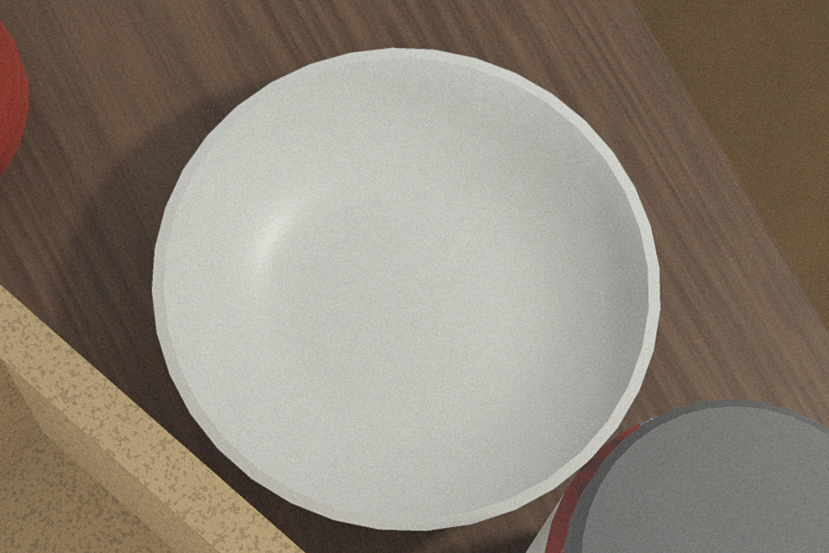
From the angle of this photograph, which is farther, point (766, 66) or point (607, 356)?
point (766, 66)

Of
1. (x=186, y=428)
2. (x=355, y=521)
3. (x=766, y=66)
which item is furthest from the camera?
(x=766, y=66)

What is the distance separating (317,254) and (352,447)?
0.06m

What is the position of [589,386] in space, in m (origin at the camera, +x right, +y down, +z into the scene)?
(0.046, 0.029, 0.481)

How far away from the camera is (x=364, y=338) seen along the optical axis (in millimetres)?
495

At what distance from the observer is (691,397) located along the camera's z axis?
19.63 inches

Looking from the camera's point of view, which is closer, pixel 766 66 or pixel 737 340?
pixel 737 340

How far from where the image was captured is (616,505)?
351mm

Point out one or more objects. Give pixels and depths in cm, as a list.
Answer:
- bowl (406, 289): 50.0 cm

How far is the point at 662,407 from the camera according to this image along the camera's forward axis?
0.50 meters

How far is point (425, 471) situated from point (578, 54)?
0.445ft

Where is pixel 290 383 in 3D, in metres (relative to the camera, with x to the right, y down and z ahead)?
(-0.033, 0.029, 0.488)

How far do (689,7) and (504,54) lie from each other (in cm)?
72.3

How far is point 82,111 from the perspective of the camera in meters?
0.52

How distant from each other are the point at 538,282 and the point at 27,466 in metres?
0.15

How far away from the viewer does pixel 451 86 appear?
19.71 inches

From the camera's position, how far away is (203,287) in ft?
1.59

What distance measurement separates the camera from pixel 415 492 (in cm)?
47.0
